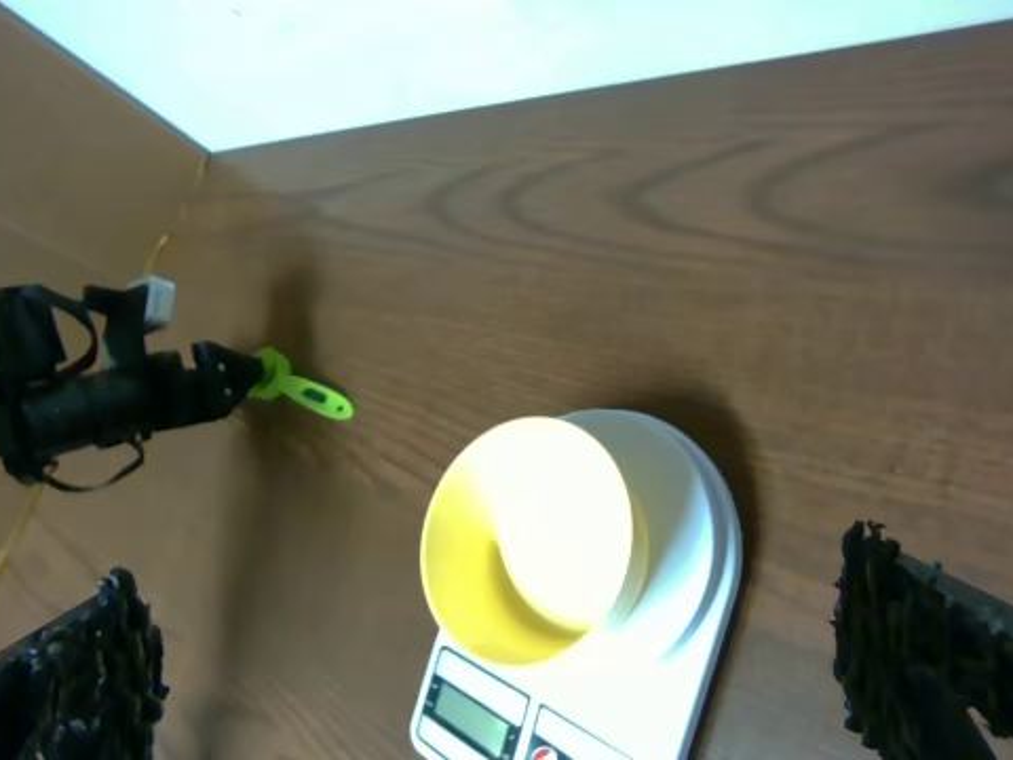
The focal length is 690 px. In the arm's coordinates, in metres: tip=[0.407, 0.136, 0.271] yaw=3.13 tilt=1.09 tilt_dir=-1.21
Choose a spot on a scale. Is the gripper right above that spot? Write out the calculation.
Scale: pixel (604, 704)
Going straight down, the gripper lands at: (850, 739)
Offset right in the image ≈ -0.101 m
Offset up in the image ≈ 0.018 m
Image right, in the arm's axes = (cos(yaw), sin(yaw)) = (cos(3.13), sin(3.13)) = (-1.000, 0.012)
Image up, in the arm's axes = (-sin(yaw), cos(yaw)) = (-0.012, -1.000)
Move = offset right × image right + offset up × image up = -0.101 × (-1.000, 0.012) + 0.018 × (-0.012, -1.000) = (0.101, -0.019) m
Goal = tip + move = (0.407, 0.136) + (0.101, -0.019) = (0.508, 0.117) m
Length of the move = √(0.101² + (-0.019)²) = 0.103 m
Lined up (within 0.02 m)? 0.103 ≥ 0.02, so no
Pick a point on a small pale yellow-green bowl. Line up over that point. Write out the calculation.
Small pale yellow-green bowl: pixel (534, 535)
Going straight down, the gripper lands at: (850, 739)
Offset right in the image ≈ -0.122 m
Offset up in the image ≈ 0.100 m
Image right, in the arm's axes = (cos(yaw), sin(yaw)) = (cos(3.13), sin(3.13)) = (-1.000, 0.012)
Image up, in the arm's axes = (-sin(yaw), cos(yaw)) = (-0.012, -1.000)
Move = offset right × image right + offset up × image up = -0.122 × (-1.000, 0.012) + 0.100 × (-0.012, -1.000) = (0.121, -0.101) m
Goal = tip + move = (0.407, 0.136) + (0.121, -0.101) = (0.528, 0.035) m
Length of the move = √(0.121² + (-0.101)²) = 0.158 m
Lined up to begin with (within 0.02 m)? 0.158 ≥ 0.02, so no
